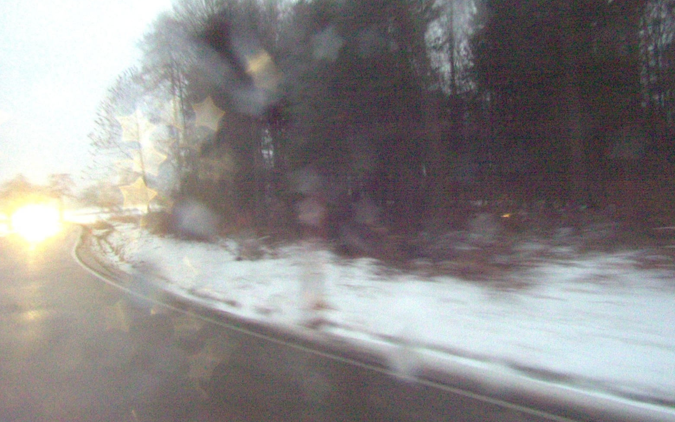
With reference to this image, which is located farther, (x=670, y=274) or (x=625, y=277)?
(x=625, y=277)

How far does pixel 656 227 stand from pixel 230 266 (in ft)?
40.0

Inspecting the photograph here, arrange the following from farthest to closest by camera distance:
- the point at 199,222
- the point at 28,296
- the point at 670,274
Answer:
the point at 199,222 > the point at 28,296 > the point at 670,274

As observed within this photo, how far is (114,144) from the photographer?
106 ft

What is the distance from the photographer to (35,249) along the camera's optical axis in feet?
68.3

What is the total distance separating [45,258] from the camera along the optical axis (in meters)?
16.1

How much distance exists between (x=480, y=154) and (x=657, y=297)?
16.8 m

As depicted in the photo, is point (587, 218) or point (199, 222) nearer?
point (587, 218)

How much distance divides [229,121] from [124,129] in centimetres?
1581

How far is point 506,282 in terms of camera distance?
763 centimetres

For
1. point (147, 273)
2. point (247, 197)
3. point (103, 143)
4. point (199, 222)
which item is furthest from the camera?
point (103, 143)

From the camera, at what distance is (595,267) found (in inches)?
390

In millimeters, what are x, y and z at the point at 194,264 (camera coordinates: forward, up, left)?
(13468, -1628, 4453)

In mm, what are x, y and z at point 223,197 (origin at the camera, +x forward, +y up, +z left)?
(21842, 687, 5765)

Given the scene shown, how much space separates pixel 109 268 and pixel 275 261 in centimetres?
514

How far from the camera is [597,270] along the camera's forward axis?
31.6 feet

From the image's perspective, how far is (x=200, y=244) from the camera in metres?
18.5

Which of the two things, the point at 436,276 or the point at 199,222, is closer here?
the point at 436,276

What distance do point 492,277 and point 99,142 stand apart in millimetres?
32428

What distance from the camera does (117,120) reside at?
3272 centimetres

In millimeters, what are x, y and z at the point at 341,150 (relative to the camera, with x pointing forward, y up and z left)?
(14162, 1929, -126)

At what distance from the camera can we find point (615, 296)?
694cm

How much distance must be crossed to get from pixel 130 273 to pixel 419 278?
364 inches
